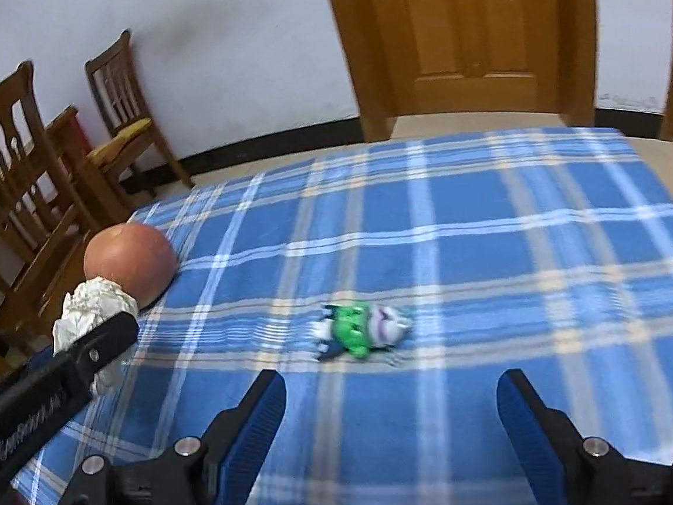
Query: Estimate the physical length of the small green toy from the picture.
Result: ~0.049 meters
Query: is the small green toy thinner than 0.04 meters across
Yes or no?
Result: yes
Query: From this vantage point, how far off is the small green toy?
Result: ~0.165 meters
